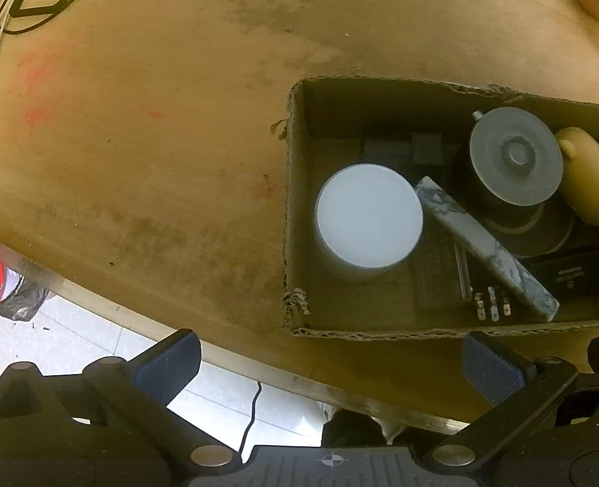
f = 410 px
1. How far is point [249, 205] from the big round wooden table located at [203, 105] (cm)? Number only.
8.6
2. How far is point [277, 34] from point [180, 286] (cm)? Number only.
20.3
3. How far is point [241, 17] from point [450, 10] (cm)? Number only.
17.8
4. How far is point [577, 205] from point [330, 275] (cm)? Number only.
16.3
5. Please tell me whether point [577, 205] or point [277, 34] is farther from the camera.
point [277, 34]
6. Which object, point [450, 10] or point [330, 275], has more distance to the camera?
point [450, 10]
